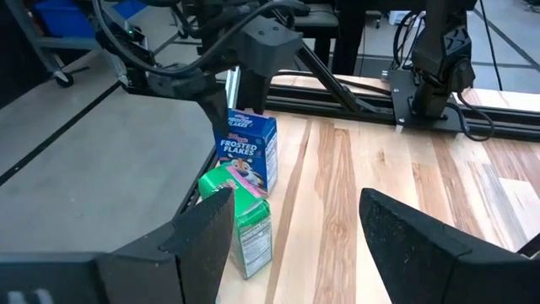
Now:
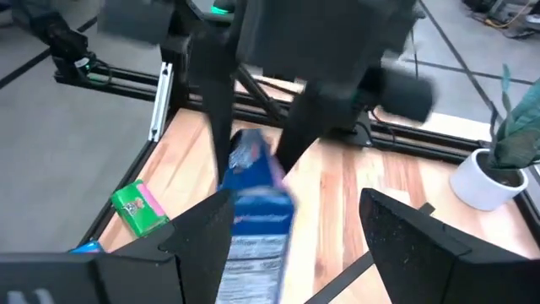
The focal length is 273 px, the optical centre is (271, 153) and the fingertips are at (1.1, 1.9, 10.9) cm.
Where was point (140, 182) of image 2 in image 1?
[228, 165]
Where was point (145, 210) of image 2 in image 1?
[240, 191]
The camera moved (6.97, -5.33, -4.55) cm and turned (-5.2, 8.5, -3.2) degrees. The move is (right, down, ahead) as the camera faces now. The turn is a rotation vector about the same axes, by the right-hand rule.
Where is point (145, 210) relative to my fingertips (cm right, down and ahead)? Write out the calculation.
In image 1: (240, 191)
Lens distortion: small
Without the rotation = (240, 191) rotated by (5.2, -8.5, 3.2) degrees = (197, 164)
Shift in x = 197 - 145 = 52 px
Pixels from centre = 197 - 271 = -74 px
Depth = (focal length * move right - pixels from centre * move ahead) / shift = (273 * 6.97 - (-74) * (-4.55)) / 52 = (1902.81 - 336.7) / 52 = 1566.11 / 52 = 30.1 cm
Right of the camera ~ -14.0 cm
Down from the camera ~ 6.3 cm
From the fingertips = (right, down, depth) - fingertips = (-14.0, 6.3, 30.1) - (1.1, 1.9, 10.9) = (-15.1, 4.4, 19.2) cm
Would closing now pinch that exact spot? no
